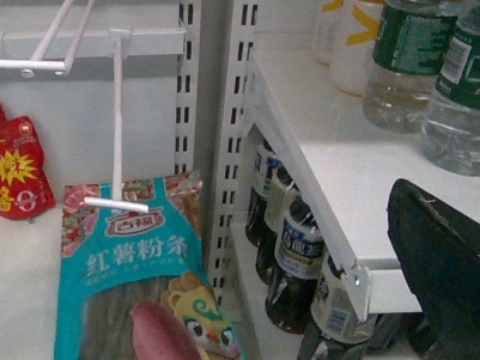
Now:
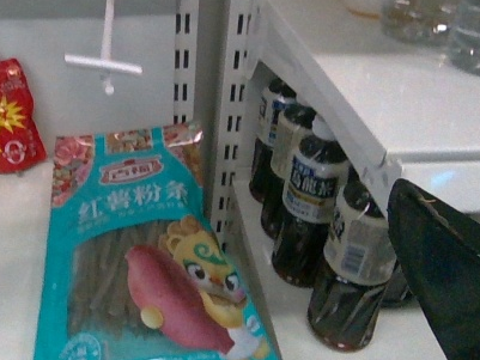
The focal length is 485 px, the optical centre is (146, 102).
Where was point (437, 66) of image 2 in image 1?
[410, 157]
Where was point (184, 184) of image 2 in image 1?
[184, 238]
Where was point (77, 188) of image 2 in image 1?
[85, 238]
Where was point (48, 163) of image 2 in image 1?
[57, 210]
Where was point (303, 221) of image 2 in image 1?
[293, 276]
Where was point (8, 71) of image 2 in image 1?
[21, 127]
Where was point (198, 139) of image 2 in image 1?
[197, 188]
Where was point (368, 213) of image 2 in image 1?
hidden
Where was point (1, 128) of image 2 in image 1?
[14, 179]
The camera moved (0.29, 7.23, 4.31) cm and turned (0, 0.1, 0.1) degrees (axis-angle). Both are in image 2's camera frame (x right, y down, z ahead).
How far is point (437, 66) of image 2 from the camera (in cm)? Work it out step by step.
Match in image 1: (410, 157)
Lens distortion: small
Without the rotation = (410, 157) rotated by (0, -0.1, -0.1) degrees = (409, 156)
Shift in y = 156 − 66 = 90 px
Pixels from centre = 156 − 102 = 54 px
Depth = (focal length × move down − pixels from centre × move ahead) ÷ shift = (485 × 7.23 − 54 × 4.31) ÷ 90 = (3506.55 − 232.74) ÷ 90 = 3273.81 ÷ 90 = 36.4 cm
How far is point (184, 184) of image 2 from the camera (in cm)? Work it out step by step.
Match in image 1: (184, 238)
Lens distortion: small
Without the rotation = (184, 238) rotated by (0, -0.1, -0.1) degrees = (183, 238)
Shift in y = 238 − 184 = 54 px
Pixels from centre = 238 − 102 = 136 px
Depth = (focal length × move down − pixels from centre × move ahead) ÷ shift = (485 × 7.23 − 136 × 4.31) ÷ 54 = (3506.55 − 586.16) ÷ 54 = 2920.39 ÷ 54 = 54.1 cm
